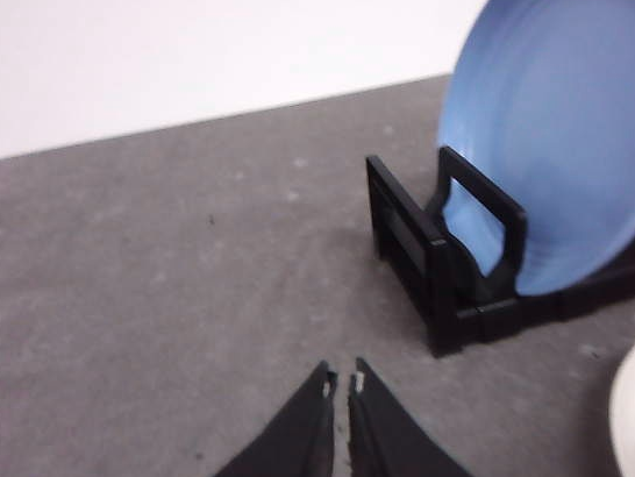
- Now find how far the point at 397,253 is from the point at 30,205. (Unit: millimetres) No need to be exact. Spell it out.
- four hundred twenty-one millimetres
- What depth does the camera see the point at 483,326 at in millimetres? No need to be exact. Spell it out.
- three hundred two millimetres
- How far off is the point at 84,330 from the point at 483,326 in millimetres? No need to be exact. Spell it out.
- two hundred seventy millimetres
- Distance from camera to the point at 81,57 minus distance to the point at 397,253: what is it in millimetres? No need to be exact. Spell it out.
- three hundred nine millimetres
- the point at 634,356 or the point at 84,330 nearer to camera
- the point at 634,356
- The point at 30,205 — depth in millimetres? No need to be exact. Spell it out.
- five hundred seventy-five millimetres
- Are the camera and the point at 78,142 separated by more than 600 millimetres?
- yep
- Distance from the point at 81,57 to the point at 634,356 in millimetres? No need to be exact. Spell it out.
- six hundred sixty-two millimetres
